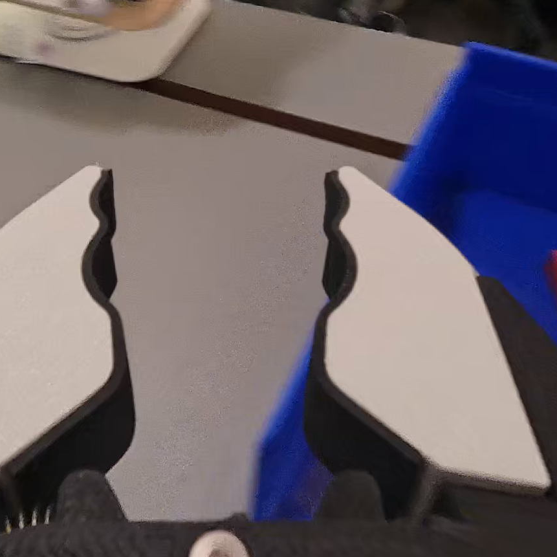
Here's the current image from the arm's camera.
Verify: the spot at pixel (x=363, y=409) has smaller depth from the camera than the spot at pixel (x=129, y=345).
A. No B. Yes
B.

Verify: the spot at pixel (x=115, y=331) has smaller depth from the camera than the spot at pixel (x=87, y=19).
A. No B. Yes
B.

Need depth of the spot at pixel (x=528, y=274) from the camera.
A. 21.2in B. 6.1in C. 9.2in D. 14.0in
D.

